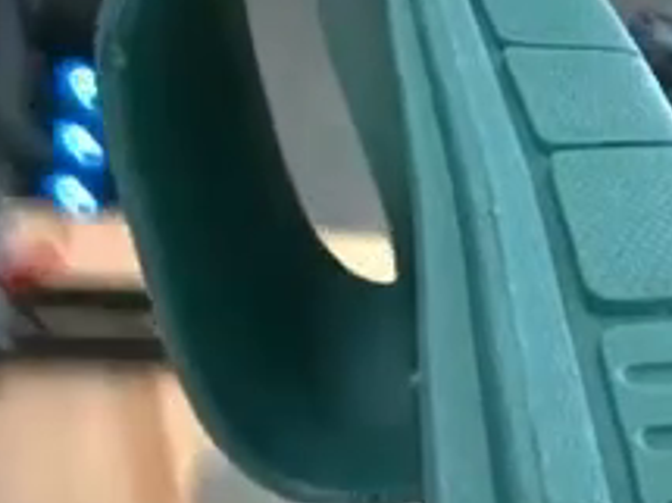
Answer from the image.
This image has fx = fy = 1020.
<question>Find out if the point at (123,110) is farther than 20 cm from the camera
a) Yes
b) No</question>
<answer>b)</answer>
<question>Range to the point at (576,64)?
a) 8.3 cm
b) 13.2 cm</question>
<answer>a)</answer>
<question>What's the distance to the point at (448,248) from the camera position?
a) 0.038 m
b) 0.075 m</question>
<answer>b)</answer>
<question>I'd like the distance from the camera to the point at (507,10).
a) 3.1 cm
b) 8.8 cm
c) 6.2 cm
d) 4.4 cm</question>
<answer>b)</answer>
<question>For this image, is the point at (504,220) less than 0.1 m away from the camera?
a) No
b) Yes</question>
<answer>b)</answer>
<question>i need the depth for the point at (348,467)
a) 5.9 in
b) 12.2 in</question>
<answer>a)</answer>
